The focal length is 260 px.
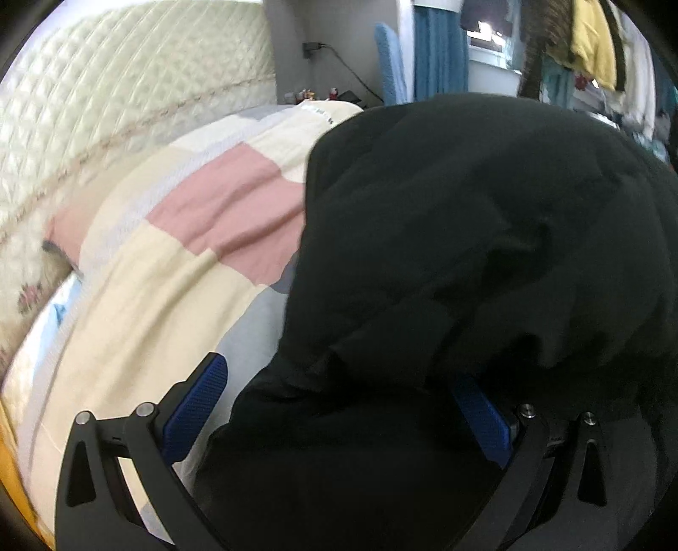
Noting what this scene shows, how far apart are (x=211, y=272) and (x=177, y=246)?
0.161 ft

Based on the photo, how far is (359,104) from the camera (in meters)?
0.89

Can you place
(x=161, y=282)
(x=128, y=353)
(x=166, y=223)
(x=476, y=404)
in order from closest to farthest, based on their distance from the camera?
(x=476, y=404) < (x=128, y=353) < (x=161, y=282) < (x=166, y=223)

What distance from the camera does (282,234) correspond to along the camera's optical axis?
0.26 meters

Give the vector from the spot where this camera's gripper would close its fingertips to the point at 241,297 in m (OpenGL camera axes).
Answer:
(-0.076, 0.020, -0.070)

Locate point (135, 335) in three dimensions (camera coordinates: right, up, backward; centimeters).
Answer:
(-15.7, -4.4, -15.7)

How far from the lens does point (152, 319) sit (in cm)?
16.6

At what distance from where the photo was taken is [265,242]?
9.77 inches

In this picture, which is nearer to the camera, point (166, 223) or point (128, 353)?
point (128, 353)

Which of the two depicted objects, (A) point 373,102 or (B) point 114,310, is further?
(A) point 373,102

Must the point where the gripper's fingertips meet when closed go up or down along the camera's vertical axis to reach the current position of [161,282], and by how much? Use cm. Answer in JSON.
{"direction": "up", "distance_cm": 3.2}

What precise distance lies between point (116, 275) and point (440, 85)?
6.624 ft

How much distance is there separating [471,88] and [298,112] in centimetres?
178.0

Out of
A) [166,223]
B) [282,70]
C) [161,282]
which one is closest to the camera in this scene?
[161,282]

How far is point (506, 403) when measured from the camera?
2.64 inches

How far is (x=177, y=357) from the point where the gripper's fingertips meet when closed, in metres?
0.12

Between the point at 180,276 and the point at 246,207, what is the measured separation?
11.5cm

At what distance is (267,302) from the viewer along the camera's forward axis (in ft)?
0.64

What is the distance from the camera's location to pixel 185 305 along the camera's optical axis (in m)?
0.18

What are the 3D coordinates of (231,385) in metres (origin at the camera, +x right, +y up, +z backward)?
(-0.064, -0.065, -0.142)

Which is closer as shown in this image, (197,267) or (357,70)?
(197,267)

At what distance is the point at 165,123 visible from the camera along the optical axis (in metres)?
0.42

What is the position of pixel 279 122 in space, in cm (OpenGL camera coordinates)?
(-9.6, 27.0, -38.4)

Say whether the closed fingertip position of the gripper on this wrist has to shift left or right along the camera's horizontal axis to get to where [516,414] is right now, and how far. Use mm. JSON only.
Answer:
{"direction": "right", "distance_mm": 58}

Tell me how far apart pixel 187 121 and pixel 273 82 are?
16.46 inches

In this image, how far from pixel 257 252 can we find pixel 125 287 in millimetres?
134

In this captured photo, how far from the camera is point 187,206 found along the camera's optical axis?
23.9 cm
